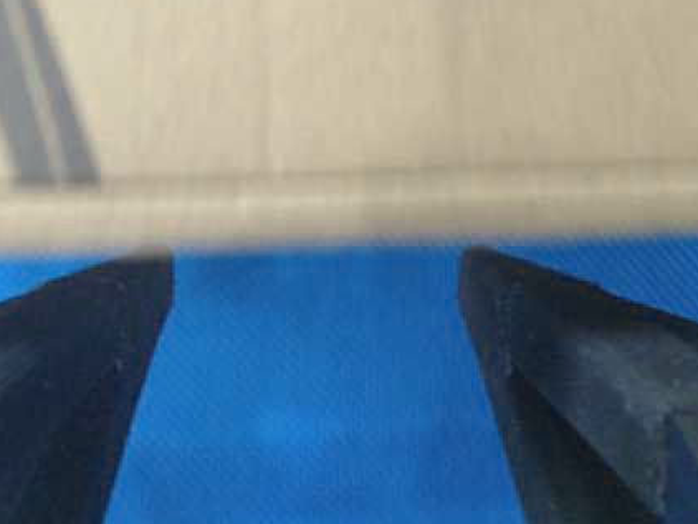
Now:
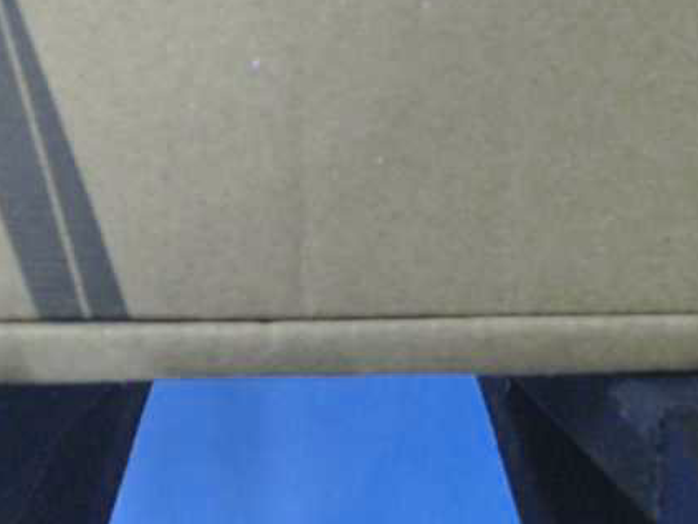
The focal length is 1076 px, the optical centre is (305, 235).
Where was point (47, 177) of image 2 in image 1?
moved
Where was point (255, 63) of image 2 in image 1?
moved
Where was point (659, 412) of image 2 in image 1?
on the gripper
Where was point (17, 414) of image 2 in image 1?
on the gripper
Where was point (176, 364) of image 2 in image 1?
moved
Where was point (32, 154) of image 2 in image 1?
moved
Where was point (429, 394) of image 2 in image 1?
out of view
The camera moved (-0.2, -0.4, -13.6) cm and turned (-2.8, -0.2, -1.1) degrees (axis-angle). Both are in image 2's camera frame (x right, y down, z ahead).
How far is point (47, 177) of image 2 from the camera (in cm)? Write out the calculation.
Match in image 1: it moved, so can't triangulate
Depth ≈ 8.9 cm
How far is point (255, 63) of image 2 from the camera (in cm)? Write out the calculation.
Match in image 1: it moved, so can't triangulate
Depth ≈ 8.5 cm
